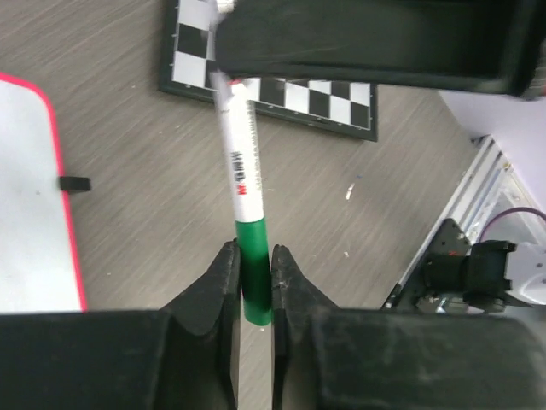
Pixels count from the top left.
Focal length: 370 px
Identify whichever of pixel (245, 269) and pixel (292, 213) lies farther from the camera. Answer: pixel (292, 213)
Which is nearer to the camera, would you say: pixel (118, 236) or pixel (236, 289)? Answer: pixel (236, 289)
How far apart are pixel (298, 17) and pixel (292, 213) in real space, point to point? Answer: 15.2 in
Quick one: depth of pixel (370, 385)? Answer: 1.2 in
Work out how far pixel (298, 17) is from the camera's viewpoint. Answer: 4.0 in
